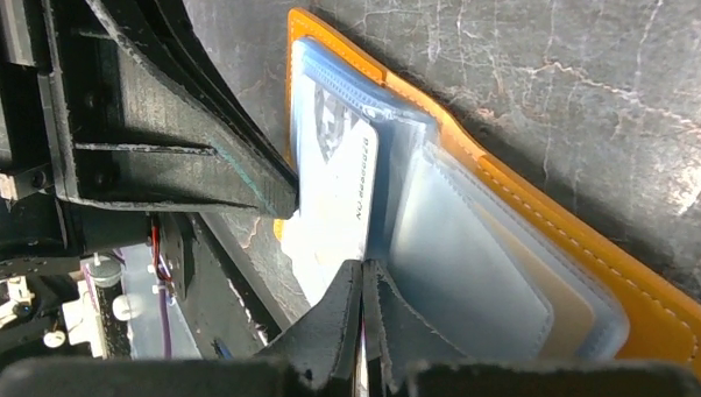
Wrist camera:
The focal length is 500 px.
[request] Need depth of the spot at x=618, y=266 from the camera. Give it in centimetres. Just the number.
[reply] 9.2
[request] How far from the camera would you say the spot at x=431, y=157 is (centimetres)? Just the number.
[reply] 13.0
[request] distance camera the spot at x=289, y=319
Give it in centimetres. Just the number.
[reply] 24.6
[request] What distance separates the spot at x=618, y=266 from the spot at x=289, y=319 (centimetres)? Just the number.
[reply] 18.0
